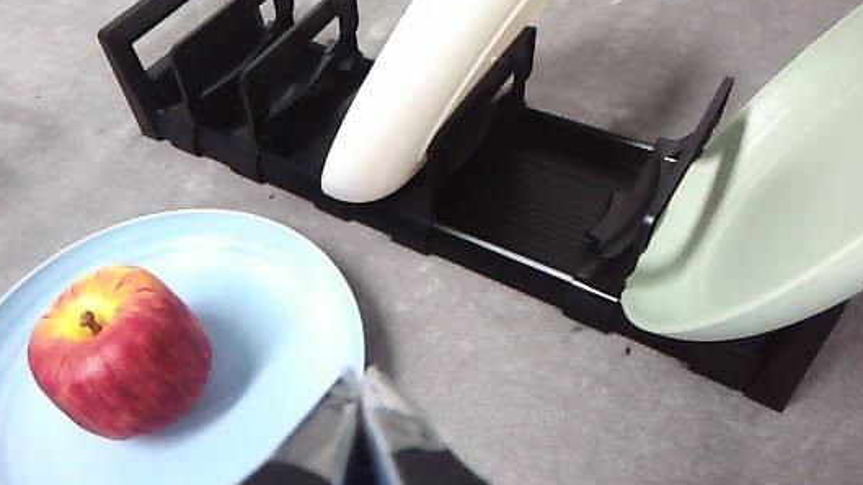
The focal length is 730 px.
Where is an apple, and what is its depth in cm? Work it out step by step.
Location: (119, 353)
Opposite edges: (60, 293), (182, 416)
Size in the image = sqrt((182 - 60)**2 + (416 - 293)**2) = 173 px
Actual size ~ 7.5 cm
Distance = focal length * actual size / size in the image = 730 * 7.5 / 173 = 31.6 cm
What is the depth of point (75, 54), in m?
0.56
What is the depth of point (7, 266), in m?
0.43
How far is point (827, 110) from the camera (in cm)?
34.5
